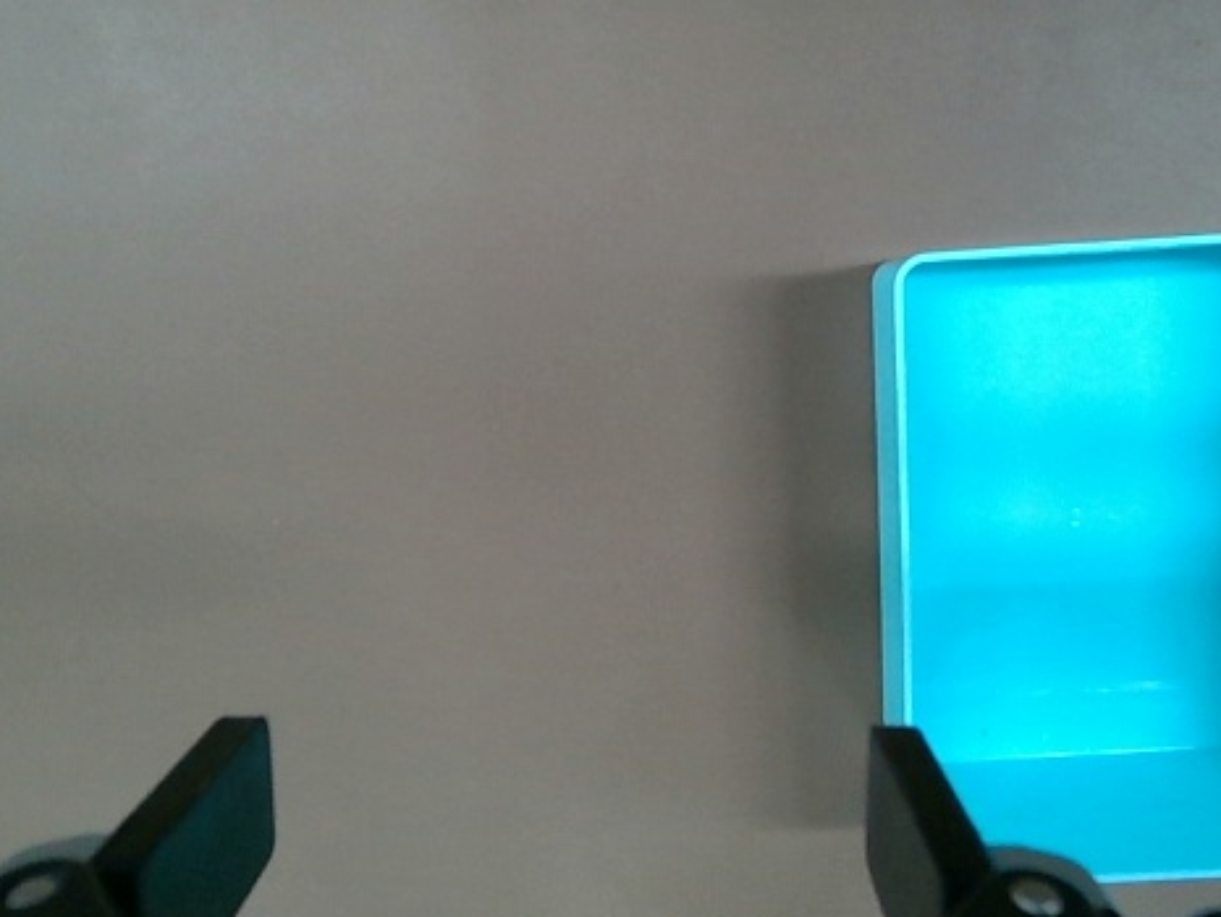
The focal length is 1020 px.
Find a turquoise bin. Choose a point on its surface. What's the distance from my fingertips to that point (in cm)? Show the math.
Where the fingertips would meet: at (578, 742), depth ≈ 16.4 cm
Turquoise bin: at (1148, 441), depth ≈ 56.1 cm
Ahead = object depth - fingertip depth = 56.1 - 16.4 = 39.7 cm
Right of the fingertips ≈ 29.1 cm
Down from the fingertips ≈ -2.2 cm
Total distance = √(ahead² + right² + down²) = √(39.7² + 29.1² + (-2.2)²) = 49.3 cm
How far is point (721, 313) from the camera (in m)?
0.555
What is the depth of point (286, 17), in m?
0.532
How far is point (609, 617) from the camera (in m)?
0.584
